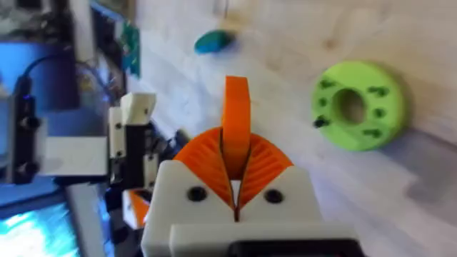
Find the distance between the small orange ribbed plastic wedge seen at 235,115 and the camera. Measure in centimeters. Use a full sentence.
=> From the viewpoint of this photo, the small orange ribbed plastic wedge seen at 235,115 is 16.0 centimeters away.
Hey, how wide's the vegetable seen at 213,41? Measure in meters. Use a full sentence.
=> To fit around the vegetable seen at 213,41, the fingers should spread 0.034 meters.
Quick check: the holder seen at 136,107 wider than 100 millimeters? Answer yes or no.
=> no
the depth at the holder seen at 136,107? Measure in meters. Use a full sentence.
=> Relative to the camera, the holder seen at 136,107 sits at a depth of 0.355 meters.
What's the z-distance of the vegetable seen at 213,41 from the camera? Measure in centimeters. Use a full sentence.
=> Along the camera's viewing axis, the vegetable seen at 213,41 is 40.3 centimeters out.
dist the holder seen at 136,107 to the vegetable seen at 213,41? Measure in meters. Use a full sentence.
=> A string stretched from the holder seen at 136,107 to the vegetable seen at 213,41 would measure 0.153 meters.
